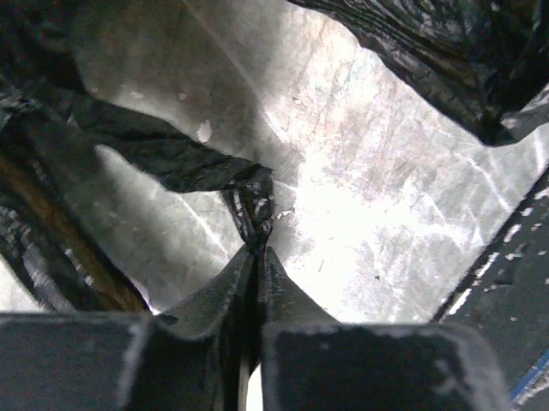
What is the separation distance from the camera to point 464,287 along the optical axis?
6.82 inches

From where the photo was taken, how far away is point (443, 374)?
0.102 ft

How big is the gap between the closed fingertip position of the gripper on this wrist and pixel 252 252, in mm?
18

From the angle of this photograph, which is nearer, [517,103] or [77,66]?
[517,103]

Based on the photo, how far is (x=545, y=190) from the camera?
0.529 feet

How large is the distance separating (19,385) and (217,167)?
4.57 inches

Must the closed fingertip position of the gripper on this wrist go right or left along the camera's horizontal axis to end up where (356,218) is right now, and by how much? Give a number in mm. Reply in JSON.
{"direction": "right", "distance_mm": 42}

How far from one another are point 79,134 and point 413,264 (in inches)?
5.96

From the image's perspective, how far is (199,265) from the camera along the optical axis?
16.2cm

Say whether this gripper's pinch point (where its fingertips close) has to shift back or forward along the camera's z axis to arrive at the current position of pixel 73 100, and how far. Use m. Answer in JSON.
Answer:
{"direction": "back", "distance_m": 0.021}

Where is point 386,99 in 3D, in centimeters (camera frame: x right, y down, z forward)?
(4.4, -4.2, 14.7)

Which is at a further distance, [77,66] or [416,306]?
[416,306]

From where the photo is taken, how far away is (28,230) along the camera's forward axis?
136mm

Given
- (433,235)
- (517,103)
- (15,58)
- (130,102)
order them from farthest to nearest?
1. (433,235)
2. (130,102)
3. (15,58)
4. (517,103)

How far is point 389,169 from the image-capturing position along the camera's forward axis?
6.10 inches

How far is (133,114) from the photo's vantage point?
0.132 m

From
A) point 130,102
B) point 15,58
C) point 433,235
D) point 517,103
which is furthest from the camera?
point 433,235

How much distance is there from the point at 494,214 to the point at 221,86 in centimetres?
13.0

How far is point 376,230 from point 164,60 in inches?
4.35

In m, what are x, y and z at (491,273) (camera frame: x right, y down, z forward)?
(0.100, 0.032, 0.171)

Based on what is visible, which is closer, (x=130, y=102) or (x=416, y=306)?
(x=130, y=102)

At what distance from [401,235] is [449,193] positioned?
27 millimetres

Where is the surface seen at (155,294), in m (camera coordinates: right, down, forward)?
(-0.053, 0.040, 0.164)

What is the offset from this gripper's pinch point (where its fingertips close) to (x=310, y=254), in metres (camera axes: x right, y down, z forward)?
(0.023, 0.003, 0.014)

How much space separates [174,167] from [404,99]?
94 millimetres

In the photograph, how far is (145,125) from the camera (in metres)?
0.133

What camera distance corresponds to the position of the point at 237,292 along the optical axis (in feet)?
0.305
